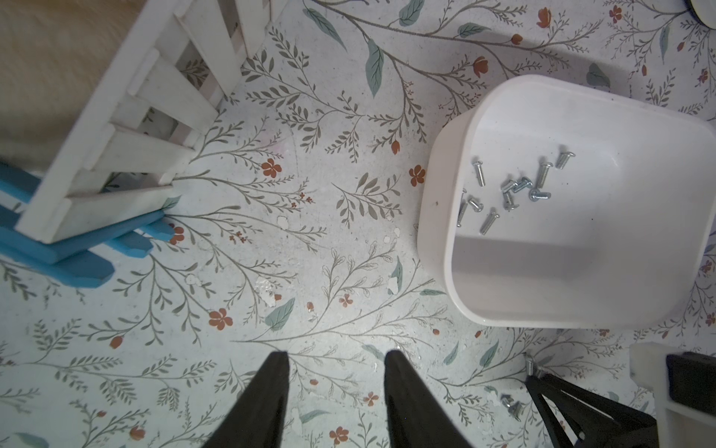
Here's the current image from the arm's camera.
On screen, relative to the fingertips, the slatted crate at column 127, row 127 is higher.
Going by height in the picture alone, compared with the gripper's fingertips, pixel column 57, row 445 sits lower.
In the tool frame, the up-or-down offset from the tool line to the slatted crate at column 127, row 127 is 0.074 m up.
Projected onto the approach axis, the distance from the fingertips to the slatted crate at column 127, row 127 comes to 0.049 m.
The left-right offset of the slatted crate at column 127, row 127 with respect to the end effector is 0.089 m left.
